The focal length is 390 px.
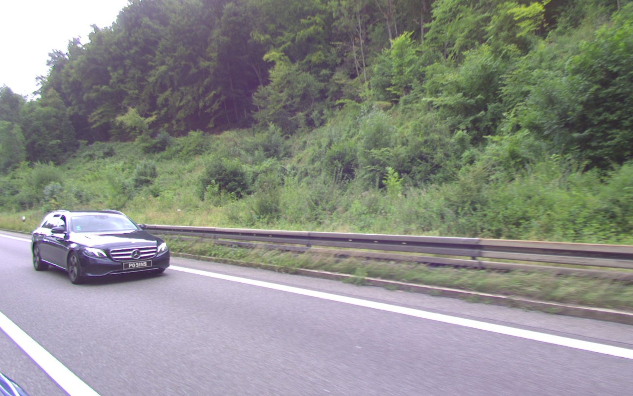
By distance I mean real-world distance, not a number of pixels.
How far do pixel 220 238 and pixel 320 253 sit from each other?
4107 millimetres

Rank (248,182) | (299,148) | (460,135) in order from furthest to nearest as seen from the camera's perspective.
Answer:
(299,148) → (248,182) → (460,135)

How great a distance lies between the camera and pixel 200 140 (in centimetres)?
8064

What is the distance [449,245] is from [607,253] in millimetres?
2283

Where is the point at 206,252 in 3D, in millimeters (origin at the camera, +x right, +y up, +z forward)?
(-3129, -1517, 11353)

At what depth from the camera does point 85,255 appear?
9385 mm

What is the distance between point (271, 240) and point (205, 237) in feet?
9.39

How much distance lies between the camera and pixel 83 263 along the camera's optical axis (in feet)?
30.6

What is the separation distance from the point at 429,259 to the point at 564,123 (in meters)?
11.7

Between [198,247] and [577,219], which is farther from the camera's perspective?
[198,247]

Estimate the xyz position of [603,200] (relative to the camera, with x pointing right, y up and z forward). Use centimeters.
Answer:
(655, -4, 876)

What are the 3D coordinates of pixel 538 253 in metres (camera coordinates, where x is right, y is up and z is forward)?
(3.35, -0.81, 5.82)

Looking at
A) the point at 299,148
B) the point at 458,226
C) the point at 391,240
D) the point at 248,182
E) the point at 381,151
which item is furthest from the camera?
the point at 299,148

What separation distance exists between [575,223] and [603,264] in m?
4.09

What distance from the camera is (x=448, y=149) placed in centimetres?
2239

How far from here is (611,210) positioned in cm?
869

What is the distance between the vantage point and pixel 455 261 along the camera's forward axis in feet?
22.2

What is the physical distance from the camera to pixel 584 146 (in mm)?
14697

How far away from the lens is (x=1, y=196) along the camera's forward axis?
71.3 metres

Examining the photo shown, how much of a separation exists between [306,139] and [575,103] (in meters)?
43.1

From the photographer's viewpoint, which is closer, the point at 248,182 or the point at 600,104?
the point at 600,104

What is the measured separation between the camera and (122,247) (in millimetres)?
9773

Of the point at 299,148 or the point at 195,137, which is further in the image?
the point at 195,137
